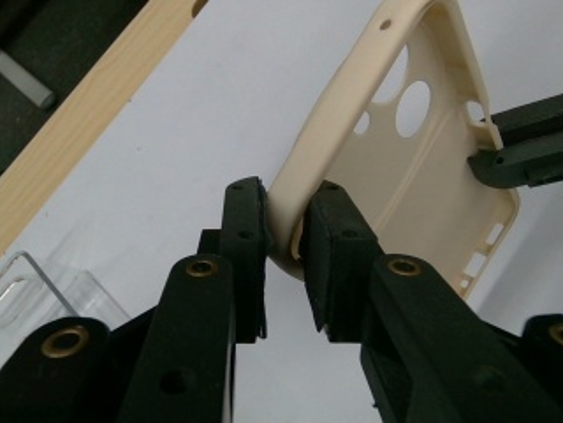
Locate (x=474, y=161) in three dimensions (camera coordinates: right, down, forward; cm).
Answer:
(8.2, -2.1, 16.7)

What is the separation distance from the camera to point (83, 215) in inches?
14.01

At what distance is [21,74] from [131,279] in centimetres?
134.7

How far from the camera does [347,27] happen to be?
0.362 meters

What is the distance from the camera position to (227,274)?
0.073 metres

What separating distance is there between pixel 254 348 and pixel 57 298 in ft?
0.617

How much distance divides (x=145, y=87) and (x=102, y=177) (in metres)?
0.103

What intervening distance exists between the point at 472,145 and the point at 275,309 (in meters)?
0.188

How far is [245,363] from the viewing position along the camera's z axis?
0.948ft

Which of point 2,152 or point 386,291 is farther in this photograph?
point 2,152

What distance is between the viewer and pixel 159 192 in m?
0.347

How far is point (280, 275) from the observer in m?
0.305

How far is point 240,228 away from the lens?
0.087m

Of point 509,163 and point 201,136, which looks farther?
point 201,136

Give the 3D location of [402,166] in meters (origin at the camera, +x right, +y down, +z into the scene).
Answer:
(0.042, -0.016, 0.137)

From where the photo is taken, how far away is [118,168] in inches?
14.34

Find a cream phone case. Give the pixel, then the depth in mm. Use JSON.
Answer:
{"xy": [403, 168], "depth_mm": 137}

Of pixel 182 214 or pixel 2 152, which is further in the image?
pixel 2 152
